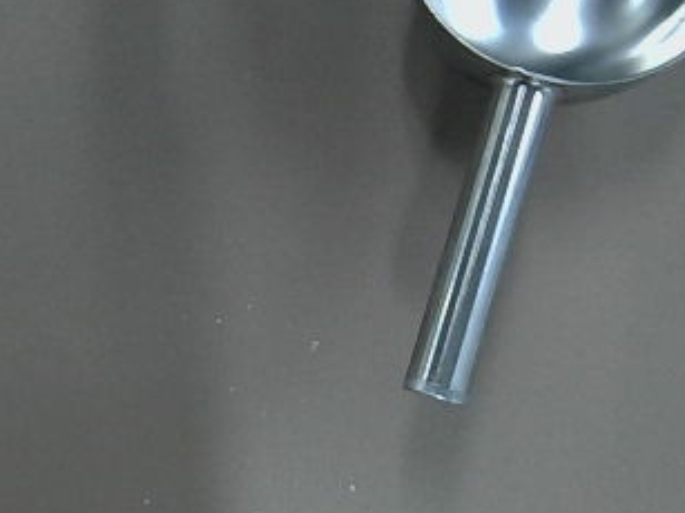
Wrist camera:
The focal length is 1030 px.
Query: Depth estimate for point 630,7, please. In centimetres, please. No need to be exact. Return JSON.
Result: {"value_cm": 33}
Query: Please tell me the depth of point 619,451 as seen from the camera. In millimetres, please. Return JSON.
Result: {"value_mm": 350}
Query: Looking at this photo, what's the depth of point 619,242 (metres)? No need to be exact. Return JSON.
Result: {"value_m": 0.35}
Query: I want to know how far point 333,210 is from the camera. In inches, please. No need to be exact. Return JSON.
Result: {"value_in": 14}
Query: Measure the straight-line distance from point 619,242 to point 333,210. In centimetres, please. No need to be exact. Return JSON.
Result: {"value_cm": 9}
